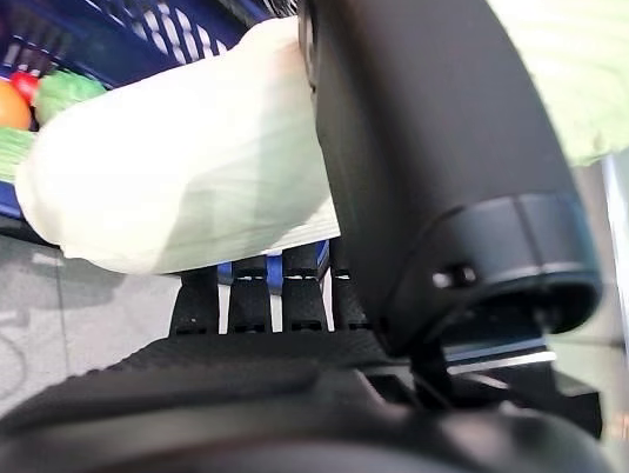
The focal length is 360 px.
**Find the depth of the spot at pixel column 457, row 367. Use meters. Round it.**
About 0.06 m

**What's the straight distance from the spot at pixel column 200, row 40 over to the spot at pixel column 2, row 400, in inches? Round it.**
About 21 in

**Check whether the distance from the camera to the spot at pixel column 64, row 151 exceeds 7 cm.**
Yep

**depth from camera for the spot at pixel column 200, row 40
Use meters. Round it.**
About 0.42 m

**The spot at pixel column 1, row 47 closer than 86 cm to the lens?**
Yep

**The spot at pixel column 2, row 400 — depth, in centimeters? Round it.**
About 46 cm

